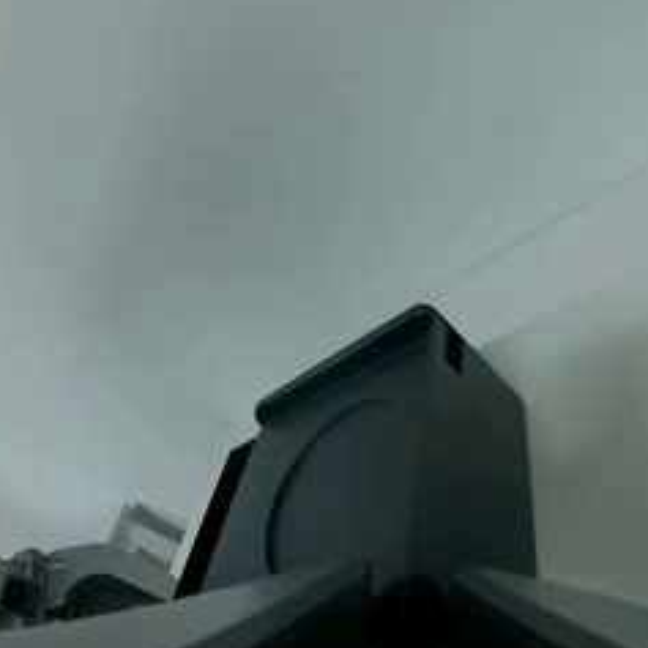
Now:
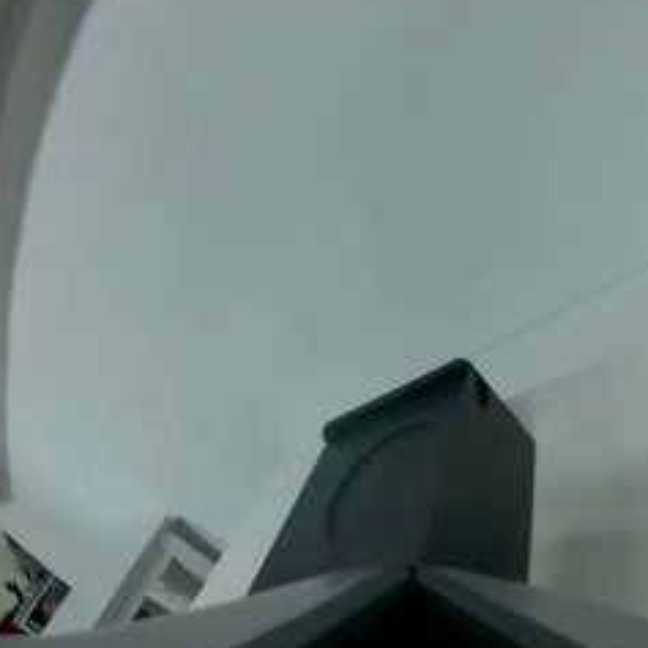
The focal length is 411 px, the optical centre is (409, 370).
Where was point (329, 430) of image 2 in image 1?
[262, 410]
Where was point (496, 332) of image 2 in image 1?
[462, 262]
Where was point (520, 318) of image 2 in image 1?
[484, 248]
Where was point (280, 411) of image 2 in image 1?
[221, 381]
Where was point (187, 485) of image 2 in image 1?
[142, 470]
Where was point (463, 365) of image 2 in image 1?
[425, 312]
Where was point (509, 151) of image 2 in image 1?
[460, 43]
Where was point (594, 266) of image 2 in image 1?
[568, 181]
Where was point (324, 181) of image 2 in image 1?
[232, 102]
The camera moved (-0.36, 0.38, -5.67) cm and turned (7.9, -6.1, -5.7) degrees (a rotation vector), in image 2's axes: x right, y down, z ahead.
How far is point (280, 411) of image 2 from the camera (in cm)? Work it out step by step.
Same point in image 1: (221, 381)
Lens distortion: too large to triangulate
Depth by eye ≈ 54.8 cm
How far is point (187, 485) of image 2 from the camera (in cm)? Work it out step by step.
Same point in image 1: (142, 470)
Lens distortion: too large to triangulate
Depth by eye ≈ 78.0 cm
